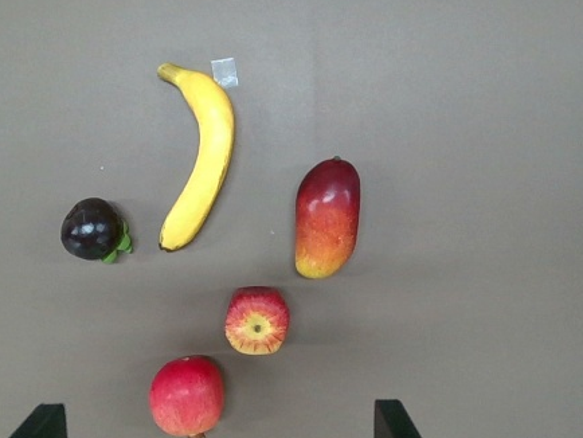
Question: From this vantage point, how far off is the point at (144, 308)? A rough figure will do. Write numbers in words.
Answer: five hundred sixty millimetres

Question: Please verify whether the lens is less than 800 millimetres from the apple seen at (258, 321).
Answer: yes

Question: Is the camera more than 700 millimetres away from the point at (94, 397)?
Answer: no

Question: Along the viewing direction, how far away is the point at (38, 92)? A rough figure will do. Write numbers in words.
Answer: five hundred twenty-eight millimetres

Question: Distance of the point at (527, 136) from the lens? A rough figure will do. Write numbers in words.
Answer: five hundred fifty-four millimetres

